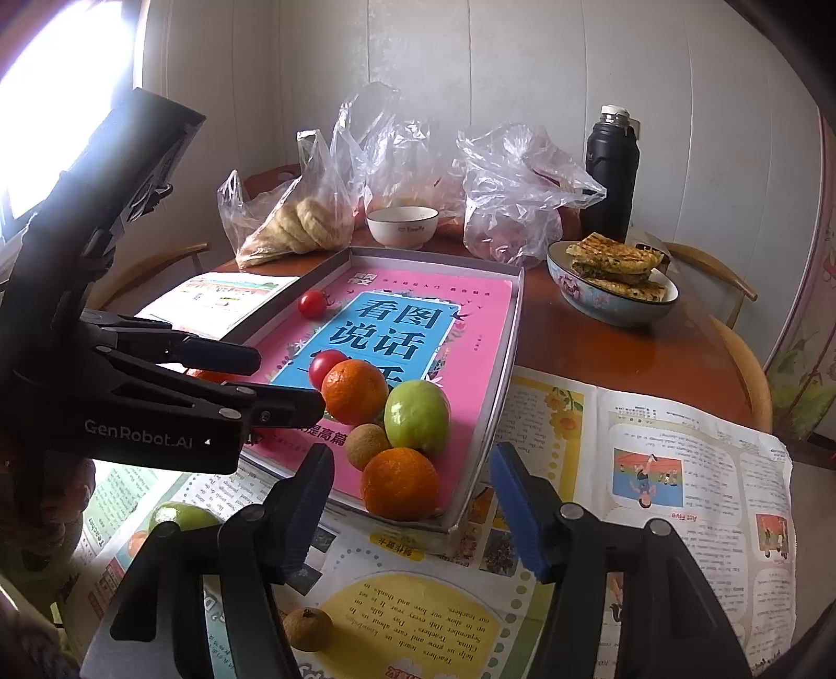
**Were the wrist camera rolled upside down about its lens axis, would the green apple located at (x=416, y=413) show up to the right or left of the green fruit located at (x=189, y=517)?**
Left

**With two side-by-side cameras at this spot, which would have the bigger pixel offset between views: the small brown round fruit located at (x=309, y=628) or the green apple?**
The small brown round fruit

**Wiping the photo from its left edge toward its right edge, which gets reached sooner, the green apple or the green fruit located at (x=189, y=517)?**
The green fruit

